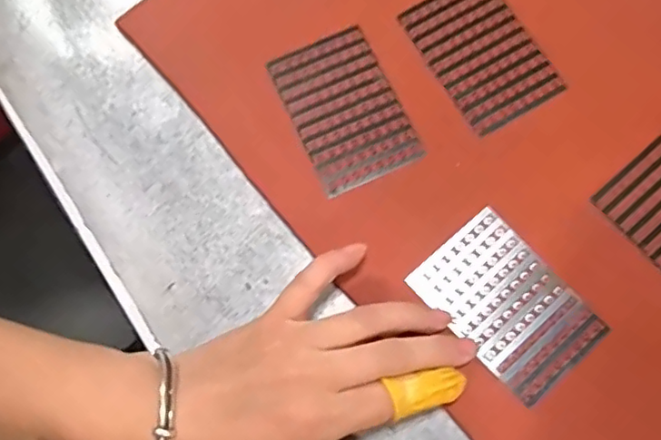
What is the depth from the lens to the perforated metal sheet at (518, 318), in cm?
29.4
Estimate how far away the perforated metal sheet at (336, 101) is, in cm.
31.3
